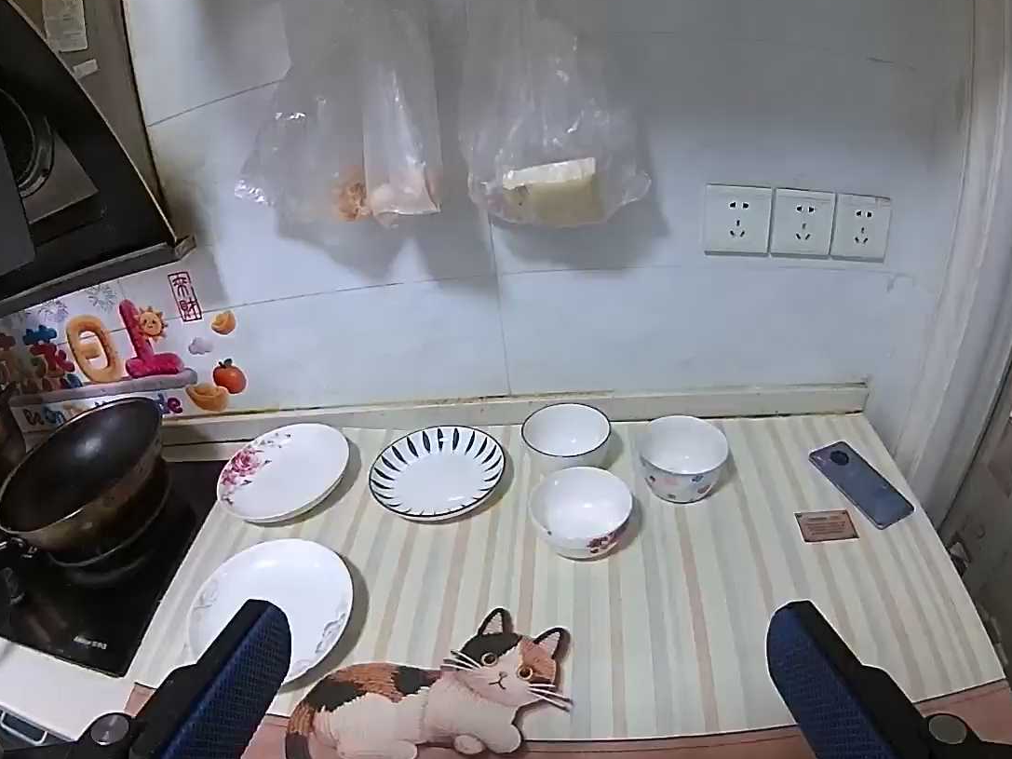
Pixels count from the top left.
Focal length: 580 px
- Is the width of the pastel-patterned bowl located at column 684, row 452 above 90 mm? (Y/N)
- Y
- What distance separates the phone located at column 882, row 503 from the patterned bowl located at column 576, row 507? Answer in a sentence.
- In the real scene, the phone located at column 882, row 503 and the patterned bowl located at column 576, row 507 are separated by 399 mm, point to point.
